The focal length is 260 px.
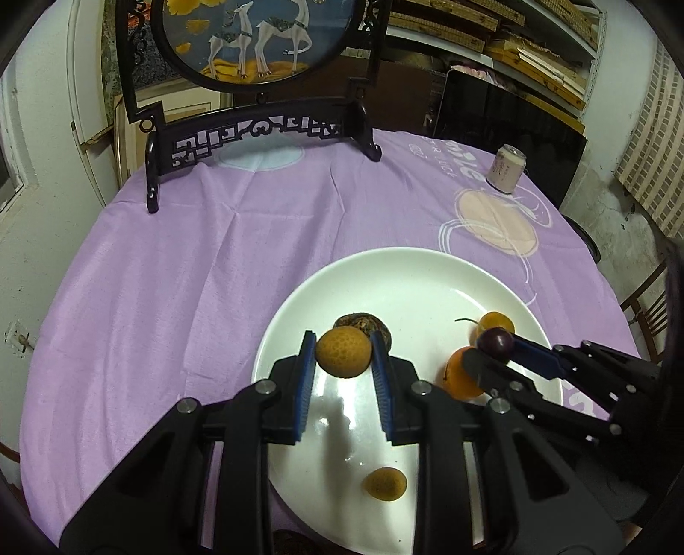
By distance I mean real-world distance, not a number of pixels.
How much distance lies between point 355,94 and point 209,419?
0.48 m

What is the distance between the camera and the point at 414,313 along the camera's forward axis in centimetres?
22.4

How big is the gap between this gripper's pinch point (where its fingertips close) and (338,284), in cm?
8.6

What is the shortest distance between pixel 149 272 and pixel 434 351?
0.29 metres

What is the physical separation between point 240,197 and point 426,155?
1.225ft

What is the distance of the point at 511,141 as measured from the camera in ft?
3.16

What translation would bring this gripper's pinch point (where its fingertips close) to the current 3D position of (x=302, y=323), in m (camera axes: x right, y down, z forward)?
(-0.029, 0.004, 0.058)

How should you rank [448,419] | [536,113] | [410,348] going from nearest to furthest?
[448,419]
[410,348]
[536,113]

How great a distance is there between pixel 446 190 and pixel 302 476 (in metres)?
0.43

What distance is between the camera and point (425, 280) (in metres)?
0.24

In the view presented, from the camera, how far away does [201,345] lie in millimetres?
184

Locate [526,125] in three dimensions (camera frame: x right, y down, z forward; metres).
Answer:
(0.897, -0.707, 0.893)

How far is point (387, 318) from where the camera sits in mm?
218

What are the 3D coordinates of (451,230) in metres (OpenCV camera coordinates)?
(0.145, -0.054, 0.326)

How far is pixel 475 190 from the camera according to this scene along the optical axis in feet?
1.36

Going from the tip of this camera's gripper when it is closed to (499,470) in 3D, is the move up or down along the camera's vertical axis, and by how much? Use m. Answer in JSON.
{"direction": "down", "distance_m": 0.017}

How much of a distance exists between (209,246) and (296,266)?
97 mm

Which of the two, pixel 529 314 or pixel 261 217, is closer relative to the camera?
pixel 529 314

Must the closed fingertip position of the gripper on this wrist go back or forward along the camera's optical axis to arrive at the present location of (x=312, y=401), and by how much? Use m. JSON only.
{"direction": "forward", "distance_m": 0.037}

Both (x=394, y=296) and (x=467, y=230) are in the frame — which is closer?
(x=394, y=296)

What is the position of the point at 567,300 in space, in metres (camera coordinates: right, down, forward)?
(0.320, 0.042, 0.269)

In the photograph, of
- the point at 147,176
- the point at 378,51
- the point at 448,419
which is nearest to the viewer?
the point at 448,419

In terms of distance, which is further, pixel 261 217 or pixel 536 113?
pixel 536 113

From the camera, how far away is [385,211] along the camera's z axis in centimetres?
33.1

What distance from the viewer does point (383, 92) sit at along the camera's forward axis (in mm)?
890

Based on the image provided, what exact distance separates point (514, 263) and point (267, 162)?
0.40 m

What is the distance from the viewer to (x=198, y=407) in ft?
0.21
